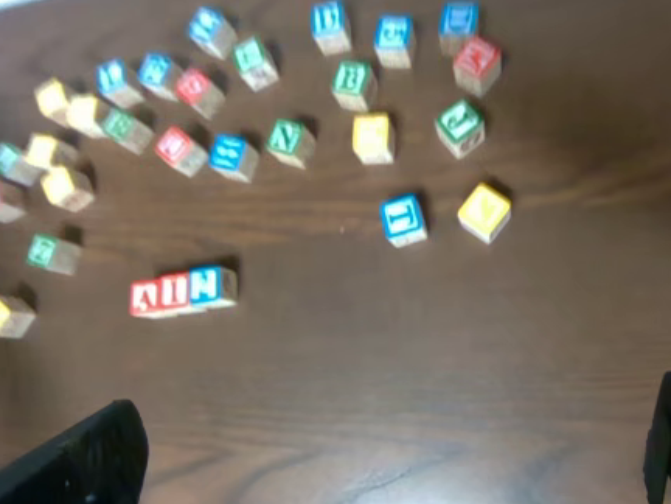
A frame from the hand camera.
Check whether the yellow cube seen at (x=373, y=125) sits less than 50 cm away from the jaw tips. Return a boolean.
true
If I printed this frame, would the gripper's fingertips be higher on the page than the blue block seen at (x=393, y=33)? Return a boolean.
false
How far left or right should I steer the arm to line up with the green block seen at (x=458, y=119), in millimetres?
right 59
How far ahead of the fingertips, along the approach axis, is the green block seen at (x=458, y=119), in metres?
0.347
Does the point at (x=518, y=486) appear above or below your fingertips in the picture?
below
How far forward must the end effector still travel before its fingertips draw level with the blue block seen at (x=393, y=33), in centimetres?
41.1
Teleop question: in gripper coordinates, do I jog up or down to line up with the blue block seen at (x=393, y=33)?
up
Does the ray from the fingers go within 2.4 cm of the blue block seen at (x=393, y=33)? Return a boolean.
false
